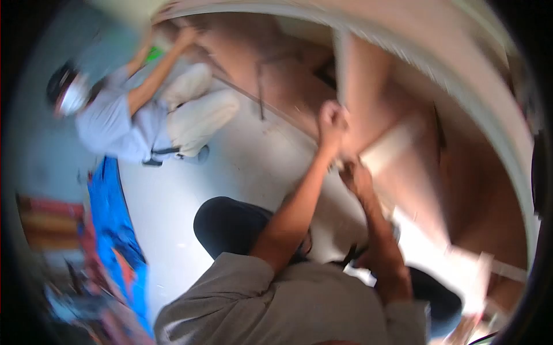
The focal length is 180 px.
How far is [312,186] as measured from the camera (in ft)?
1.331

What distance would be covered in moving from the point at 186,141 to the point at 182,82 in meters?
0.327

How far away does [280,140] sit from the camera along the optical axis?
83.6 centimetres

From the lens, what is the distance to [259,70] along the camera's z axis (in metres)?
0.814

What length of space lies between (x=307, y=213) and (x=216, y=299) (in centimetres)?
27.5

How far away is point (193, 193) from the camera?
1.010m

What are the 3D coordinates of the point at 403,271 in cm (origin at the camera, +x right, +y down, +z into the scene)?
(29.2, 22.0, 28.1)

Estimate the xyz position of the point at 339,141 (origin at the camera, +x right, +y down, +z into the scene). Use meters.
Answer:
(0.153, -0.080, 0.404)

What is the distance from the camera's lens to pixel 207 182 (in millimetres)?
947

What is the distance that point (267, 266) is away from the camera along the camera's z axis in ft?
0.962

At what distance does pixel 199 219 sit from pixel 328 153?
0.338 meters

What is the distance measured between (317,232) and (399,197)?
38.3 centimetres

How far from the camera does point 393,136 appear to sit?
1.865 ft

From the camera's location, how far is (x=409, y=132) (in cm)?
53.6

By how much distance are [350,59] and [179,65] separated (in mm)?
936

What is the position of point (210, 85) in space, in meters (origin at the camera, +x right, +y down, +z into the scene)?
(-0.395, -0.543, 0.926)

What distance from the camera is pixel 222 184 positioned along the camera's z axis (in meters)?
0.905
